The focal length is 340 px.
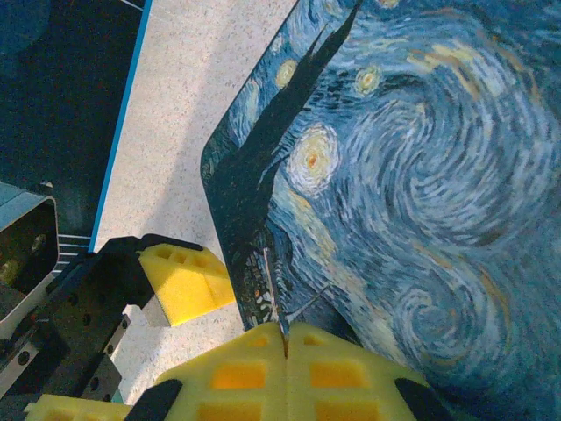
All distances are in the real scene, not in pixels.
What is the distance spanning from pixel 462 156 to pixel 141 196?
17.15 inches

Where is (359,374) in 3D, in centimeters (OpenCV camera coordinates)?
(1.6, 3.3, 6.9)

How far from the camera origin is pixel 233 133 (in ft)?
0.50

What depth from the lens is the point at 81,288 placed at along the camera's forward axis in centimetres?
18.3

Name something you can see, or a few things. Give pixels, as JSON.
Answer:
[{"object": "key", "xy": [273, 293]}]

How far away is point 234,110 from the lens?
155 mm

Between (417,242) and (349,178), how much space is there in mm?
28

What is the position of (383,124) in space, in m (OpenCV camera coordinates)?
(0.028, -0.025, 0.094)

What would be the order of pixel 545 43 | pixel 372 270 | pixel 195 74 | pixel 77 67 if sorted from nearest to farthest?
pixel 545 43 < pixel 372 270 < pixel 195 74 < pixel 77 67

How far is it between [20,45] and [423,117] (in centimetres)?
65.5

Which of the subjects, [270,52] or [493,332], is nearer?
[493,332]

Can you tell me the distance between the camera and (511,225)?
0.07 meters

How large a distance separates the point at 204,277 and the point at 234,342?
0.13m

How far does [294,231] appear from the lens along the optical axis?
0.378ft

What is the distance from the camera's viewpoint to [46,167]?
58.8cm

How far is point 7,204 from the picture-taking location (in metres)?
0.13

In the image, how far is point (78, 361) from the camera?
0.18 m

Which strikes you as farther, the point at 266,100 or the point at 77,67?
the point at 77,67
